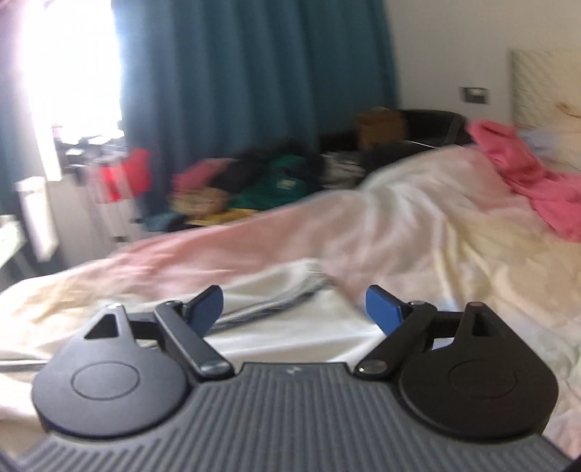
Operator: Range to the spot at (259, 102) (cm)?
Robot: It's 146.3 cm away.
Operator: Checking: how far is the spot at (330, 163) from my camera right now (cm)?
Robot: The spot at (330, 163) sits about 138.4 cm away.
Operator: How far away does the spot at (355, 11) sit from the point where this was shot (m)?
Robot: Depth: 1.350 m.
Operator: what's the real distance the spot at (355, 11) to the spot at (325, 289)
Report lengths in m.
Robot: Roughly 1.850 m.
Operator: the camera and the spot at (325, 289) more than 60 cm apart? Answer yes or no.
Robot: No
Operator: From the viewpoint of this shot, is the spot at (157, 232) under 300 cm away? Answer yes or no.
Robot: Yes
